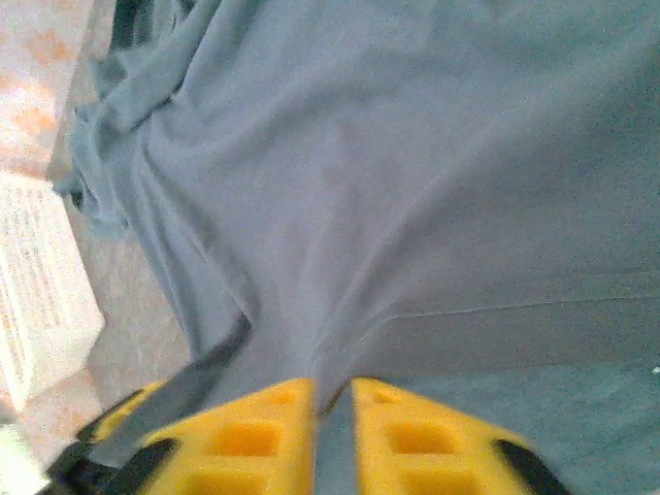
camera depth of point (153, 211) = 448 mm
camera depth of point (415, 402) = 77 mm
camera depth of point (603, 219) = 170 mm
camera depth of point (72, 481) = 258 mm
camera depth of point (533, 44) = 179 mm
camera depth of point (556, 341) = 185 mm
